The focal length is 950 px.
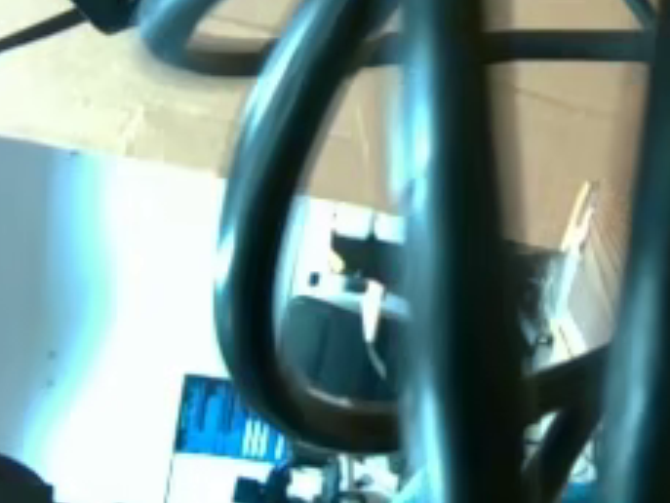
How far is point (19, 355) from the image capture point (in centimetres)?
388.7

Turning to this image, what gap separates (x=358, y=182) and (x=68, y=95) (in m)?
0.27

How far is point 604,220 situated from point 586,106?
114 millimetres

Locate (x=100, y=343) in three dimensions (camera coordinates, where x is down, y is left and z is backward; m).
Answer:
(0.346, 0.852, -3.862)

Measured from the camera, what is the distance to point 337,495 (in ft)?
8.62

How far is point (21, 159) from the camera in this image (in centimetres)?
378.1

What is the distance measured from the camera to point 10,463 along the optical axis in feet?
1.37

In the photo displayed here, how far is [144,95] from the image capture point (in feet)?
2.74

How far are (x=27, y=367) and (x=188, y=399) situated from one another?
117.1 centimetres

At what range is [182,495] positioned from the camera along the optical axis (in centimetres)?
292.0

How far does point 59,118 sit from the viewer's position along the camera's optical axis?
81.5 centimetres

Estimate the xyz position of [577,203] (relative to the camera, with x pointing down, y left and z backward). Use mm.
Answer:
(-49, -244, -929)

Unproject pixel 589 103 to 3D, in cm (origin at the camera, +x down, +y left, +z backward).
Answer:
(-14.4, -24.8, -89.7)

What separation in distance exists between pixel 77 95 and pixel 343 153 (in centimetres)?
23.7

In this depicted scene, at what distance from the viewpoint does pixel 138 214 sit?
378.9 cm

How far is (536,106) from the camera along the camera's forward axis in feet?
2.95
